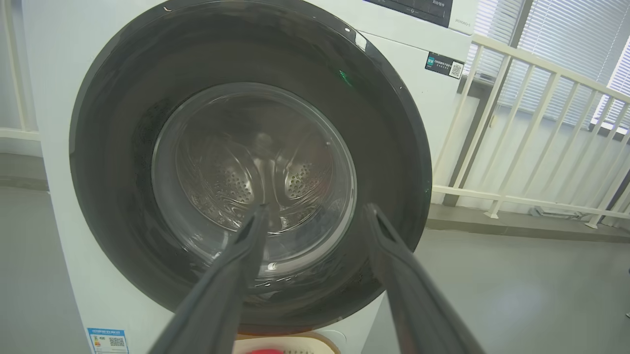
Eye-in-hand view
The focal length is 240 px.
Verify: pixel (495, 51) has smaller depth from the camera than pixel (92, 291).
No.
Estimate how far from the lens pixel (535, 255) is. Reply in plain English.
Pixel (535, 255) sits about 4.7 ft away.
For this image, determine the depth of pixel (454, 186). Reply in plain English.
Roughly 4.7 ft.
